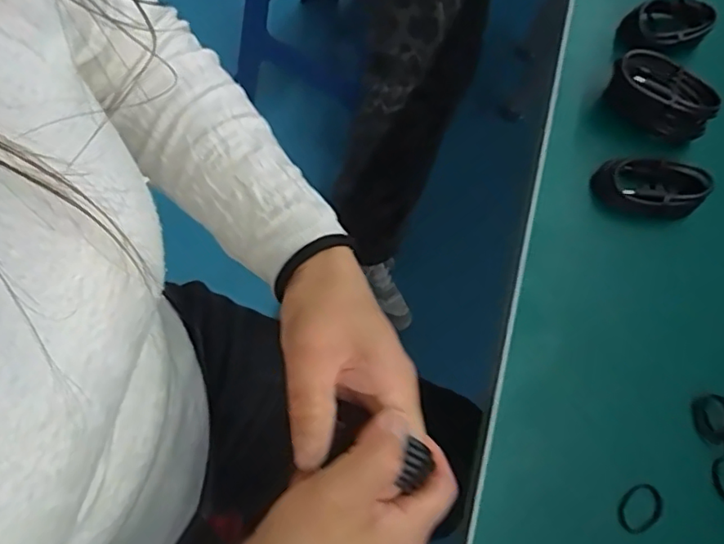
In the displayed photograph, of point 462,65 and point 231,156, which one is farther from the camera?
point 462,65

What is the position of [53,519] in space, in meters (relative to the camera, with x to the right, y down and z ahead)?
(-0.100, 0.080, 0.183)

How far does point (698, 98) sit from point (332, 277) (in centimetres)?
30.6

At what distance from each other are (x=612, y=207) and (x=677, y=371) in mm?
118

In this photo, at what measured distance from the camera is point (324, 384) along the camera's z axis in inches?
10.76

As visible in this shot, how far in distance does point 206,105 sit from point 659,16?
0.39 meters

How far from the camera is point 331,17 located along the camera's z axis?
1.41 m

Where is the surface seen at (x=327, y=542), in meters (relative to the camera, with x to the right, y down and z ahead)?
(-0.015, 0.112, 0.238)

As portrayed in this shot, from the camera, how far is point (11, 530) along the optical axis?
167 mm

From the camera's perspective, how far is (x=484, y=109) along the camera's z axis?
4.351ft

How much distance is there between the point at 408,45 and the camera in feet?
2.71

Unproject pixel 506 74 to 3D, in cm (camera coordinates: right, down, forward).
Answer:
(29.7, -40.9, 125.0)

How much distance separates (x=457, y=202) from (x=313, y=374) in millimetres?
1191

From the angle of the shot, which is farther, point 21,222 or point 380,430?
point 380,430

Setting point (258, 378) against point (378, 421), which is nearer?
point (378, 421)

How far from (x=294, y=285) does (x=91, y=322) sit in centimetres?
12.7

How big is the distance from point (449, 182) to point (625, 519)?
1.14 m

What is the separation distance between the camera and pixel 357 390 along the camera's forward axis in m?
0.28

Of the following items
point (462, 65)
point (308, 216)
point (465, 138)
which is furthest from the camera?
point (465, 138)

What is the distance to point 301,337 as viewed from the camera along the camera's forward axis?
27.8 centimetres

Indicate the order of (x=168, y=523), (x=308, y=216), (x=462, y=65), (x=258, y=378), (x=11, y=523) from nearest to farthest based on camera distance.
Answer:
(x=11, y=523)
(x=308, y=216)
(x=168, y=523)
(x=258, y=378)
(x=462, y=65)

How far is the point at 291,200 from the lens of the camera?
324 millimetres

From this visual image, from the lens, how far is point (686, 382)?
38.1cm
